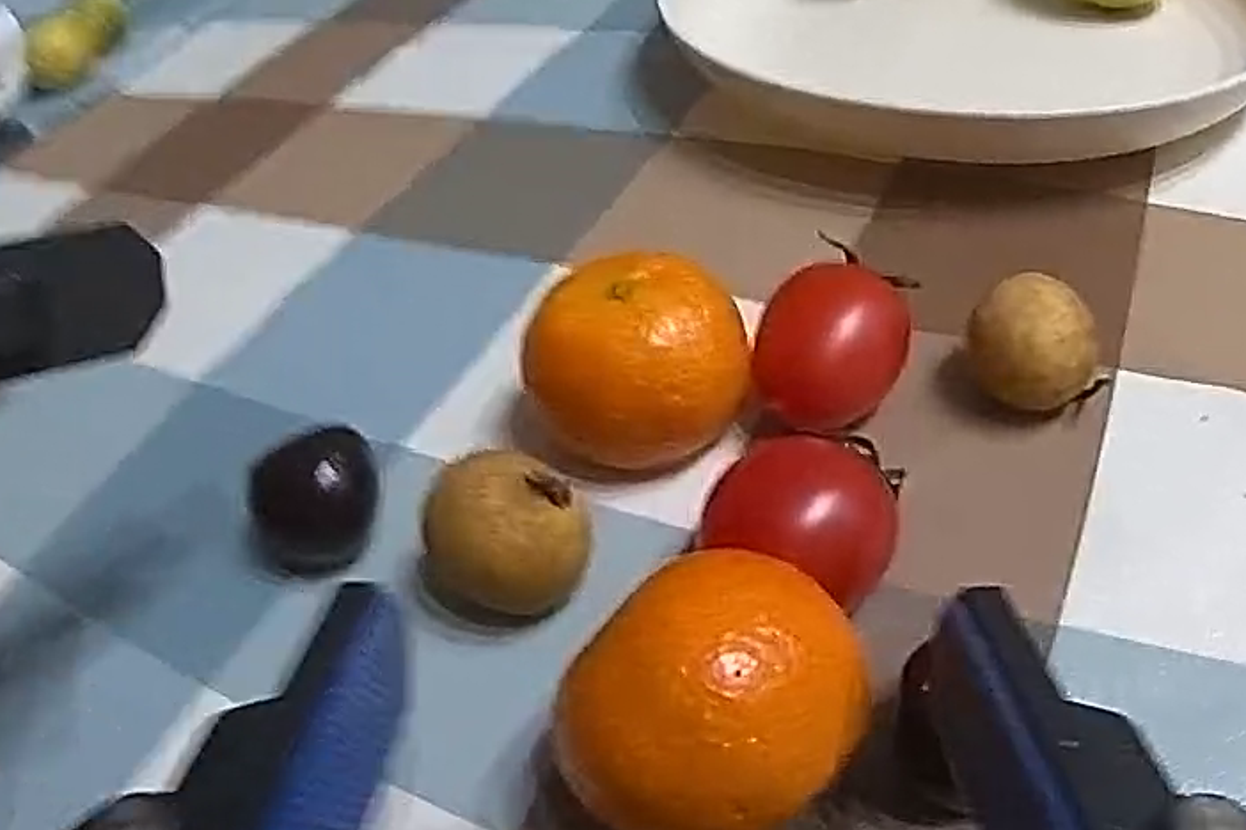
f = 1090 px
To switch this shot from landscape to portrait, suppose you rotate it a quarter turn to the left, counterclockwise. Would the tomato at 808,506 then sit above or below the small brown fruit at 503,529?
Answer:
Above.
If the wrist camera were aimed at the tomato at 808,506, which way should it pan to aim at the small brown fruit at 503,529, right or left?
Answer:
Left.
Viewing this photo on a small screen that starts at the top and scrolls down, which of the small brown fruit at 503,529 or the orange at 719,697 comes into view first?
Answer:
The small brown fruit.
